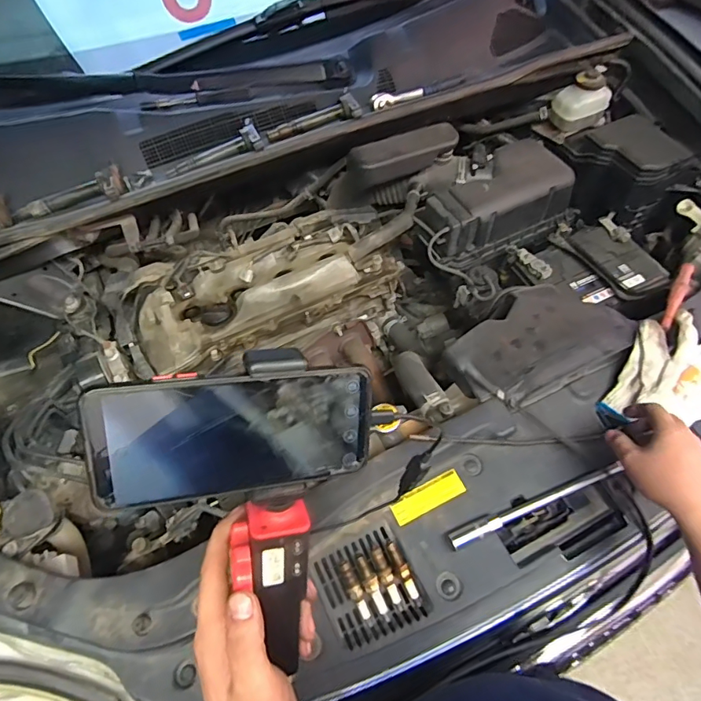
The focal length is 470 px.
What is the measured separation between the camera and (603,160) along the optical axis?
100.5 cm

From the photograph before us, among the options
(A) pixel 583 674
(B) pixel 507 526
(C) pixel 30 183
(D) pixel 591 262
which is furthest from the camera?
(A) pixel 583 674

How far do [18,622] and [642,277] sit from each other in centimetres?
115.5

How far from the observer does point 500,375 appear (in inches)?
26.13

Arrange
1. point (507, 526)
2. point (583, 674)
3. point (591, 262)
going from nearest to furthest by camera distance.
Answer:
point (507, 526) < point (591, 262) < point (583, 674)

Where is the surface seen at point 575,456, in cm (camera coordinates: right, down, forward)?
(29.2, 13.7, 60.9)

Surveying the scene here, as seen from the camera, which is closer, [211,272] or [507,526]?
[507,526]

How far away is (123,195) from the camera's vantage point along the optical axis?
759 millimetres

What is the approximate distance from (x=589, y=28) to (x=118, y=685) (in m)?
1.430

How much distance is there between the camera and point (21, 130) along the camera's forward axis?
82.2 centimetres

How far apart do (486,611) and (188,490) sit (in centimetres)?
43.7

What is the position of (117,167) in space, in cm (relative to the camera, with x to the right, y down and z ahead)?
(-39.6, -31.0, 79.7)

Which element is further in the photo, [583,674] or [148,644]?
[583,674]

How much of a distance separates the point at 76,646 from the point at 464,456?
51.1 cm

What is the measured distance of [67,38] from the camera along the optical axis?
1.542 meters

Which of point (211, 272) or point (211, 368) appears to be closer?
point (211, 368)

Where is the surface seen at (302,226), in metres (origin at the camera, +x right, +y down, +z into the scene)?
(-0.107, -0.273, 1.035)

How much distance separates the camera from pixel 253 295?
900 millimetres

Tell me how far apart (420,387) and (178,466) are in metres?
0.490

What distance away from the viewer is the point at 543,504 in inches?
23.59

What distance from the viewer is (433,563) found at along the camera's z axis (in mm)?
564

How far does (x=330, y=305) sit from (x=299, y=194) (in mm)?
356

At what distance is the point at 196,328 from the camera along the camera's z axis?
0.885 meters
